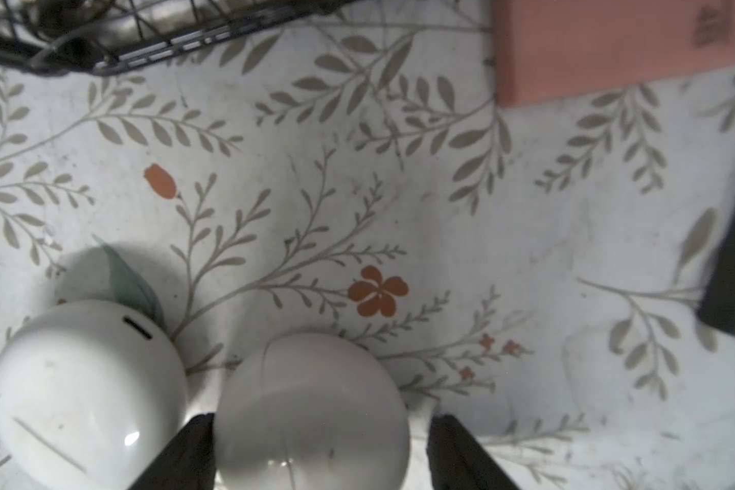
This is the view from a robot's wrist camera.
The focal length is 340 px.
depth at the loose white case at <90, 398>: 0.082 meters.
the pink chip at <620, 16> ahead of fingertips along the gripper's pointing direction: 0.016 meters.
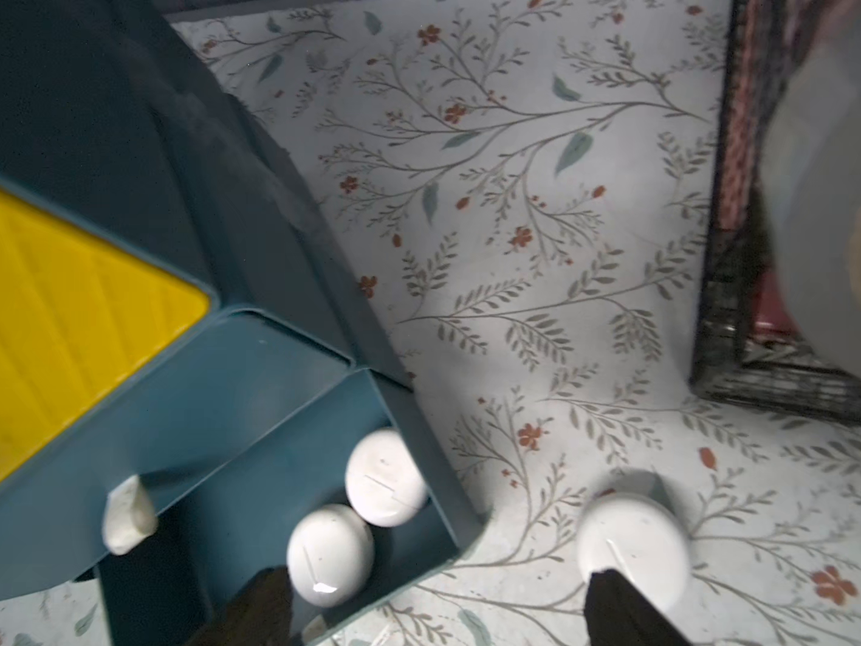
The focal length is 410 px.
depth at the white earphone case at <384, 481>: 0.218 meters.
